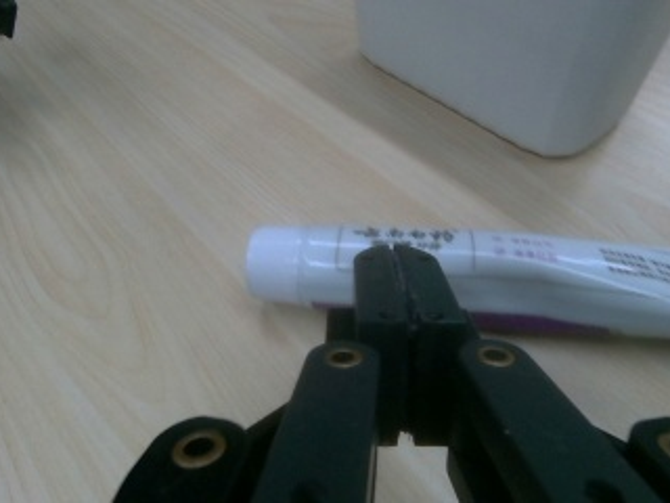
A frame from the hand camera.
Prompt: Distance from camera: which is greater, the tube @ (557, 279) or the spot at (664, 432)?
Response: tube @ (557, 279)

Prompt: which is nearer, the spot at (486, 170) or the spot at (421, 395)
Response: spot at (421, 395)

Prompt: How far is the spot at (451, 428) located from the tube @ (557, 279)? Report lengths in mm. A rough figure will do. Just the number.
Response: 84

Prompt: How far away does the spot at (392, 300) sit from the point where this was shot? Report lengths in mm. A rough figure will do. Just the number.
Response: 85

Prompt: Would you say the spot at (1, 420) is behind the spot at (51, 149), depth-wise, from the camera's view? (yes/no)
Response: no

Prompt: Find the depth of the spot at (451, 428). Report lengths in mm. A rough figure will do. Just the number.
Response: 76

